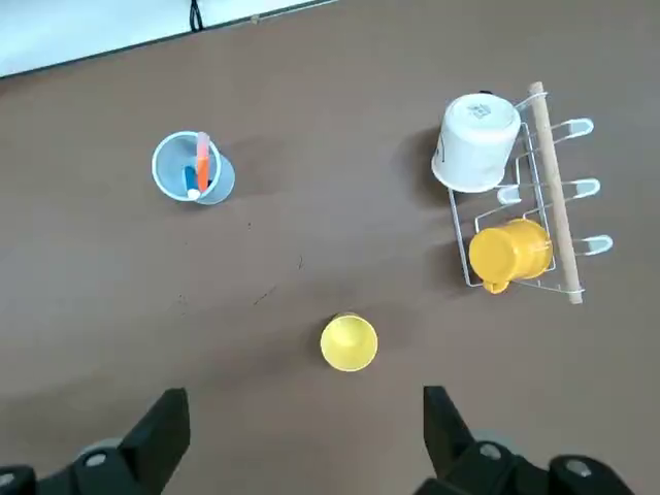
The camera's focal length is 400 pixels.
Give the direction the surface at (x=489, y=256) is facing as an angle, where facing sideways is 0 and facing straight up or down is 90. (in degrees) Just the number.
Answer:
37
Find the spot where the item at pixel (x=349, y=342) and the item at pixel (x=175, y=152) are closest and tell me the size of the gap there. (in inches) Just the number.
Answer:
9.2
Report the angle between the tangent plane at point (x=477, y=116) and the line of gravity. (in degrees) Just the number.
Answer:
54
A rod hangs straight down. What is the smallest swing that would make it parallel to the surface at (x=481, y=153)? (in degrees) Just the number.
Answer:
34
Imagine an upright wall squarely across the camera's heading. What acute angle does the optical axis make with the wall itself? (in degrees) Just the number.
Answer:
2
